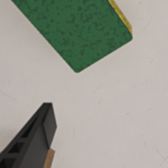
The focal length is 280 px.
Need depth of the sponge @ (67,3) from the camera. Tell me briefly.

Relative to the camera, the sponge @ (67,3) sits at a depth of 20.6 cm.

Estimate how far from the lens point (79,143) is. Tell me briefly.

Point (79,143) lies at roughly 31.4 cm from the camera.

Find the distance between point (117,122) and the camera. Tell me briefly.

The camera is separated from point (117,122) by 29.3 cm.

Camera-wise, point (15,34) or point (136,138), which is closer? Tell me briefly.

Between point (15,34) and point (136,138), the one more in the foreground is point (15,34).

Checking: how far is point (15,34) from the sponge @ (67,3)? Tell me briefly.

Measured in 3D, the distance from point (15,34) to the sponge @ (67,3) is 6.7 cm.

